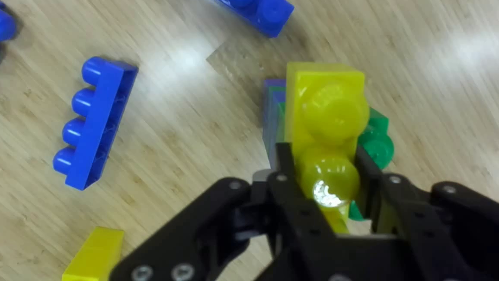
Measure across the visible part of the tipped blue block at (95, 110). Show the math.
Actual size ~ 12.7 cm
Endpoints: (70, 185), (112, 61)
Size in the image = sqrt((112 - 70)**2 + (185 - 61)**2) = 131 px
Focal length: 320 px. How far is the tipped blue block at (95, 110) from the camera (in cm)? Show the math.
Depth = focal length * actual size / size in the image = 320 * 12.7 / 131 = 31.0 cm
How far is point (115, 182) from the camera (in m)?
0.342
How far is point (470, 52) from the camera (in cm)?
34.3
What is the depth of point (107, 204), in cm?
34.7
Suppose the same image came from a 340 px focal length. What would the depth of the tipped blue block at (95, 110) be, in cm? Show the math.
Depth = focal length * actual size / size in the image = 340 * 12.7 / 131 = 33.0 cm
